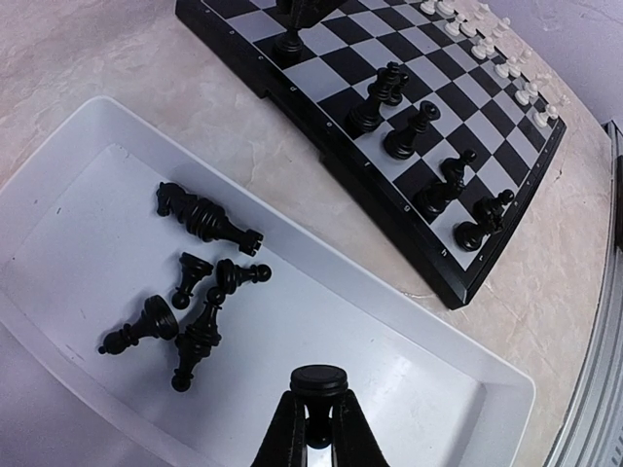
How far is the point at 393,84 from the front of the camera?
0.162 meters

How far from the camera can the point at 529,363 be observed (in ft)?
0.618

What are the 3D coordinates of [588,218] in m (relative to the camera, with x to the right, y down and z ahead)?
(0.281, -0.016, 0.272)

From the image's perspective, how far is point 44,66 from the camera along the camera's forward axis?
166 millimetres

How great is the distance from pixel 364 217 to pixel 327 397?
12.3cm

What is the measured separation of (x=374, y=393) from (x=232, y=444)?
0.072 metres

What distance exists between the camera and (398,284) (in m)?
0.181

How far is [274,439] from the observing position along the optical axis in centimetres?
6.7

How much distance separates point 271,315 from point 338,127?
0.108m

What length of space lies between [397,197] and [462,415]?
0.129 metres

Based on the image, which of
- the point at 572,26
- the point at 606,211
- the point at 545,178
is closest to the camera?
the point at 545,178

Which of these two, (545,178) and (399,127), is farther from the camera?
(545,178)

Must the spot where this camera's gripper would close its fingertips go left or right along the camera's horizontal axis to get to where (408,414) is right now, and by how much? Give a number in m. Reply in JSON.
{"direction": "right", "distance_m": 0.048}

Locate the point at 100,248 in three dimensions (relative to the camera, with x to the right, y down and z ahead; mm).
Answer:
(-100, 7, 141)

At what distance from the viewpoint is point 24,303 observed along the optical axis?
0.395ft

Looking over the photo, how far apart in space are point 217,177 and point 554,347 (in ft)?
0.817

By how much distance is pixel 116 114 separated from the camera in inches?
5.38

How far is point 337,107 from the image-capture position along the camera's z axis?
19.3 centimetres

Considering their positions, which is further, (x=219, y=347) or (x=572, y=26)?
(x=572, y=26)

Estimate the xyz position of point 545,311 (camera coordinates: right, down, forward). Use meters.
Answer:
(0.171, 0.057, 0.208)

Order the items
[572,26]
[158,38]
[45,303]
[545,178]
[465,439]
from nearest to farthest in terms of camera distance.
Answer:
[45,303] < [465,439] < [158,38] < [545,178] < [572,26]

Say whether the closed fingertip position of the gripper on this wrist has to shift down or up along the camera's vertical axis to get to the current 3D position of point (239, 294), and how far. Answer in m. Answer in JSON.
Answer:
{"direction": "up", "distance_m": 0.023}

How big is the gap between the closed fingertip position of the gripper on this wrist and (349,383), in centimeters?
6.5

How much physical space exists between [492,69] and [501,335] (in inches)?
9.70

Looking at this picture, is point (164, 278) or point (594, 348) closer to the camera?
point (164, 278)

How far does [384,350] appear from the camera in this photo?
16.4 cm

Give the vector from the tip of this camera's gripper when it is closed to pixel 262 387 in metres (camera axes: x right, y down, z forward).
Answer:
(-0.024, 0.018, 0.047)
